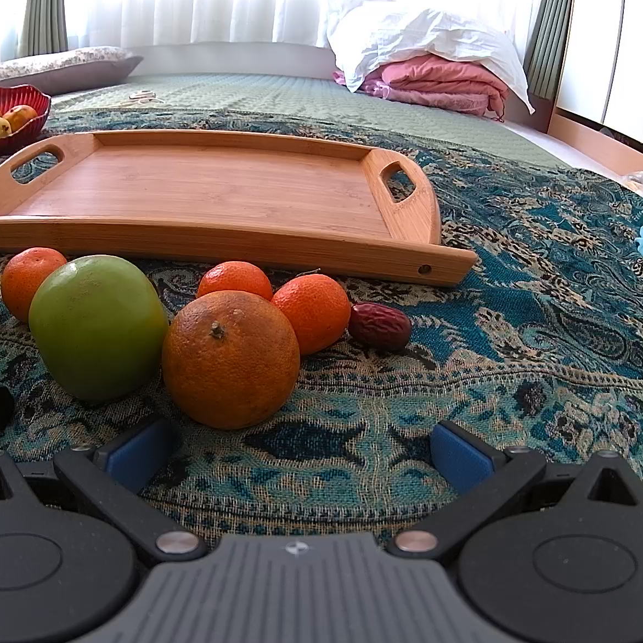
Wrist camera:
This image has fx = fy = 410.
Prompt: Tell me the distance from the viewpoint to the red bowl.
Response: I'd say 49.5 cm.

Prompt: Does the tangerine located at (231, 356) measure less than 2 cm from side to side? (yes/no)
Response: No

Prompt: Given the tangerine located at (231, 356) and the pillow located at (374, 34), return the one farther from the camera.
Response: That's the pillow.

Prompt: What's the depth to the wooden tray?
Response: Its depth is about 30.1 cm.

